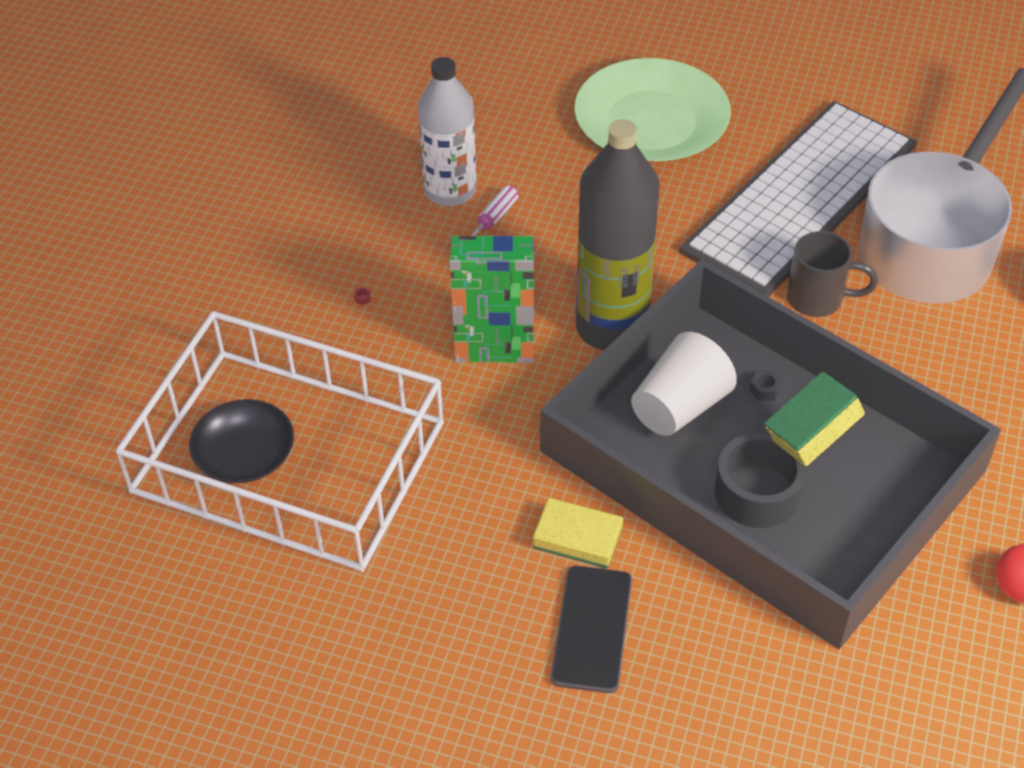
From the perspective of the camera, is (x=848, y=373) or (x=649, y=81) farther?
(x=649, y=81)

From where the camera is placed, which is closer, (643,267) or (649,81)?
(643,267)

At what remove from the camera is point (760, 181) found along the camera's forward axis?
207.8 centimetres

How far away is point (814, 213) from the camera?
2040 mm

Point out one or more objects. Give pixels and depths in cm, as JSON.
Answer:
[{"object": "plate", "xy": [657, 106], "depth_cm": 219.3}, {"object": "screwdriver", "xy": [497, 208], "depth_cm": 204.6}]

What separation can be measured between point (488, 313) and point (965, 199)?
64.2cm

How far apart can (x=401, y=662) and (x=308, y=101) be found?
2.929 feet

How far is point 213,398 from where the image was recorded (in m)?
1.88

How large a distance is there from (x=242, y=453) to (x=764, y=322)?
624 millimetres

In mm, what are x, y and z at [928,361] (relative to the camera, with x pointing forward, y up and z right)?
(1903, 27, 492)

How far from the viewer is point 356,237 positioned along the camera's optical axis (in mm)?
2045

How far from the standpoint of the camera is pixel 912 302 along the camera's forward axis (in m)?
1.96

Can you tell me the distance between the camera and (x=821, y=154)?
2.11 m

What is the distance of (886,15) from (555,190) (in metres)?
0.60

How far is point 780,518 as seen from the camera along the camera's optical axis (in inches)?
68.65

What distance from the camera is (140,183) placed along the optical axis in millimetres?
2113

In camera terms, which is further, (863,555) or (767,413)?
(767,413)

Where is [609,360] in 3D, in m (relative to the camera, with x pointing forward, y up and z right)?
(1.824, 0.027, 0.110)
